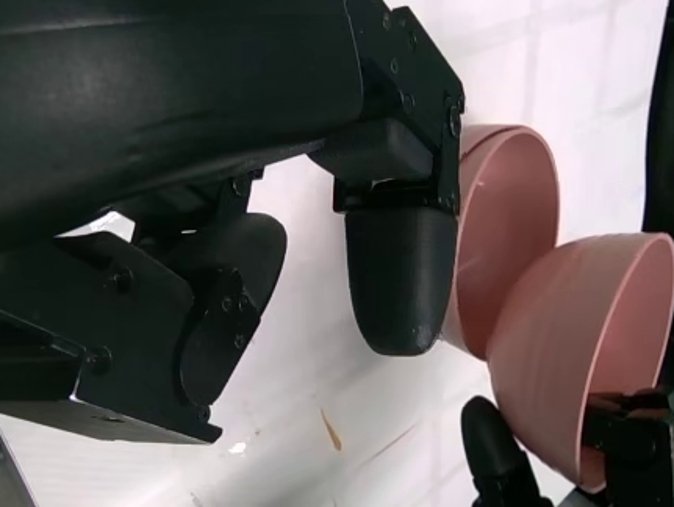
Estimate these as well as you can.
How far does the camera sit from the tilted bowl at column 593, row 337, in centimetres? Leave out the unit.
22.7
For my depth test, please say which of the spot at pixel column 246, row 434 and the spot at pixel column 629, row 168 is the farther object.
spot at pixel column 629, row 168
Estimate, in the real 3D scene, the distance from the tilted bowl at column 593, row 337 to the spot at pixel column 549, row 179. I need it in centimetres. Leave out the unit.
15.3
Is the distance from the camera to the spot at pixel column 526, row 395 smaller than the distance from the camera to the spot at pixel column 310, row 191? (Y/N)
Y
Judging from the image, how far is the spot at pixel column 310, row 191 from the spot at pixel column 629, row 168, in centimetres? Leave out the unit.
36.9
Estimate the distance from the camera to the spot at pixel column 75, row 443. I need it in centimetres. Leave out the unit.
27.3
